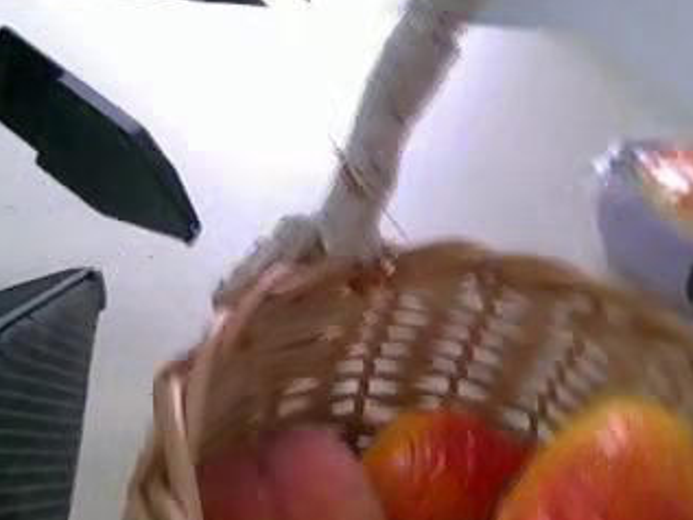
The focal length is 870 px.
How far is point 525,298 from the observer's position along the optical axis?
284 mm

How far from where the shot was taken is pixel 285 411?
10.86 inches

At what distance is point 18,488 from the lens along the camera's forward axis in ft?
0.243

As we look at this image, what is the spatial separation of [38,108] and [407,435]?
14.2cm

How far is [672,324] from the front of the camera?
0.884ft

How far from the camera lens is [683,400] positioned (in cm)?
27.7

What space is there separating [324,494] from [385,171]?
3.53 inches

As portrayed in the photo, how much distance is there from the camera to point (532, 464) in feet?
0.795

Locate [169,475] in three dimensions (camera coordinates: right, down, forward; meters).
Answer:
(-0.037, 0.045, 0.179)

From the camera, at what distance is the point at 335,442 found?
0.254 metres

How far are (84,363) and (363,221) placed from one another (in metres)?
0.153

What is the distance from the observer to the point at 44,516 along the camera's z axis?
0.080m

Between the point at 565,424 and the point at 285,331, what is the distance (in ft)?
0.381

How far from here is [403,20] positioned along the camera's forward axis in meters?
0.197

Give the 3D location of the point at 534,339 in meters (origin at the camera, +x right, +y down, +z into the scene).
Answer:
(0.063, 0.027, 0.293)

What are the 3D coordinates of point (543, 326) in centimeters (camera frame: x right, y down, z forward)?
(6.5, 2.2, 28.9)

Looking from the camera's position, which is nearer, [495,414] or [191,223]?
[191,223]

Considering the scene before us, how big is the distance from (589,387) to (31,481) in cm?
24.6
